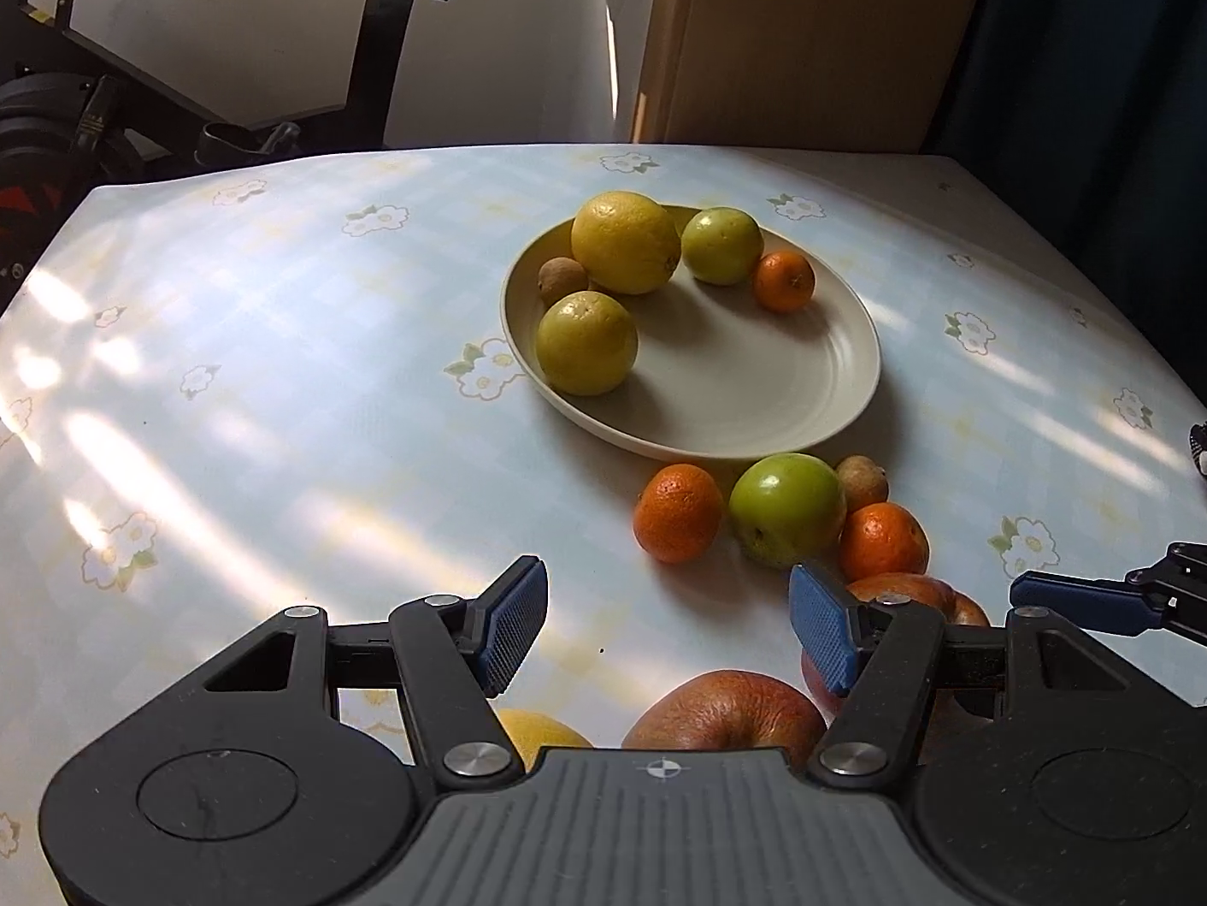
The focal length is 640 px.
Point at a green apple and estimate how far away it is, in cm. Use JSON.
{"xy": [788, 510], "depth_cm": 23.4}
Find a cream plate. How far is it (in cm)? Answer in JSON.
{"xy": [727, 382], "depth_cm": 32.3}
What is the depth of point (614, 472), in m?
0.279
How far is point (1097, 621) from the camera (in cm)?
18.1
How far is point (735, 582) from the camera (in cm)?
25.3
